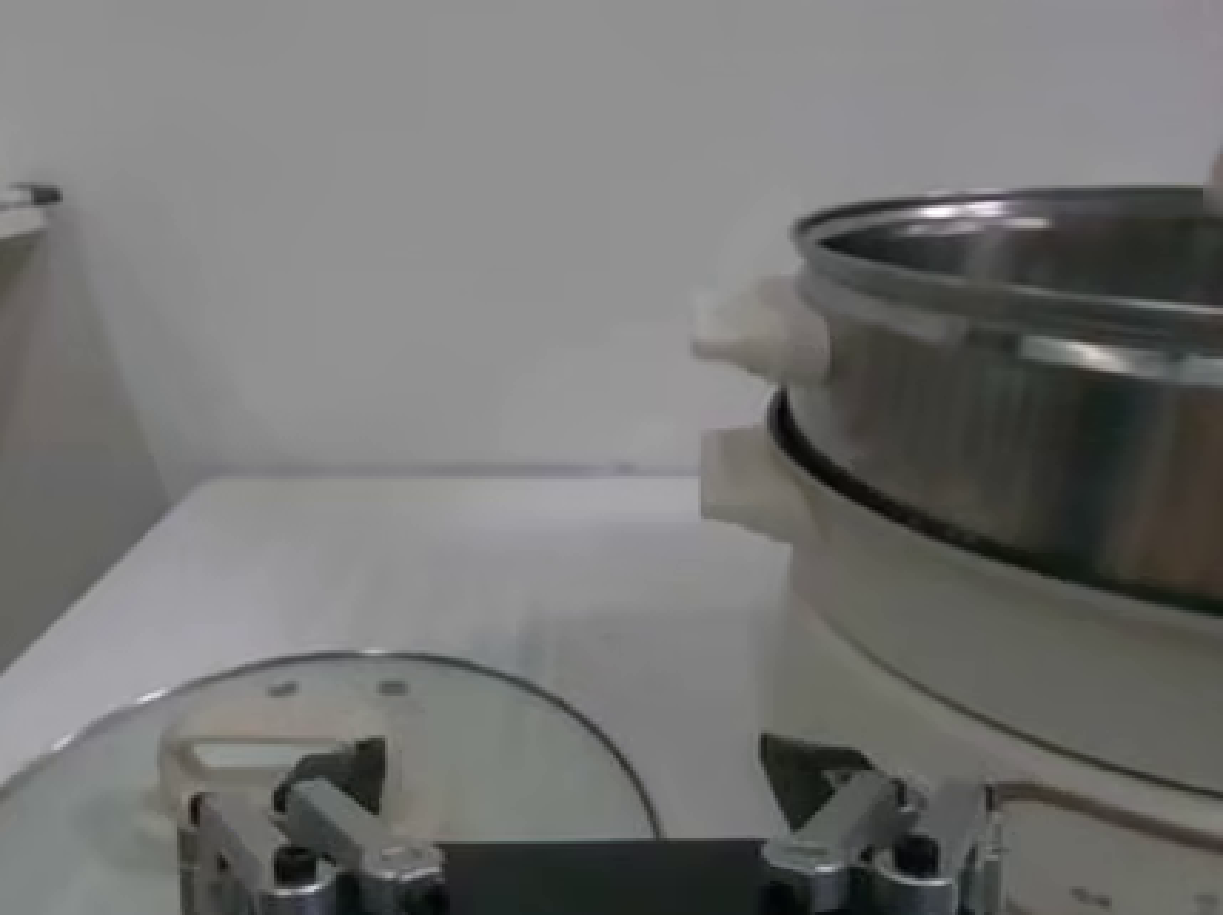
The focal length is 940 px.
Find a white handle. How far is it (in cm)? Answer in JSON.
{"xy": [762, 332], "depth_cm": 31.6}
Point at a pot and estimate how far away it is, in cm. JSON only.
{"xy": [1124, 391], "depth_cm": 22.0}
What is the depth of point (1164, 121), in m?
0.584
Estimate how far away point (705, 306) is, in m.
0.345
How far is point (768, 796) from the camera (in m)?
0.394
